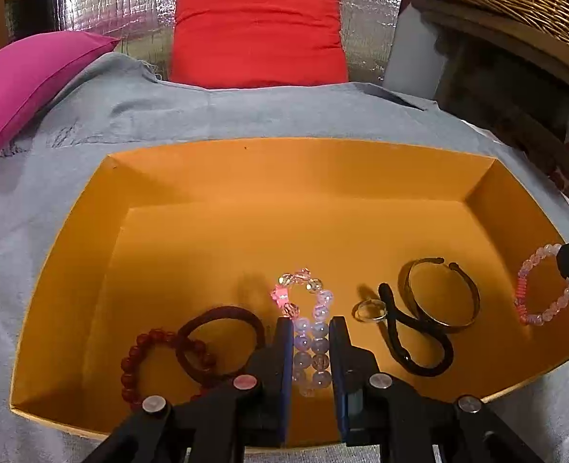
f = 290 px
In this picture, how far from the camera is the orange box at pixel (x=288, y=181)?

Looks like 0.243 m.

What's the distance between the orange box at pixel (x=288, y=181) and the red cushion at pixel (x=257, y=26)?

~0.513 m

Going by depth from the camera, is point (x=505, y=224) the nearer one relative to the red cushion at pixel (x=257, y=26)? Return a boolean.

True

Say whether point (x=202, y=161) sits closer to the lens than point (x=227, y=317) does. Return a boolean.

False

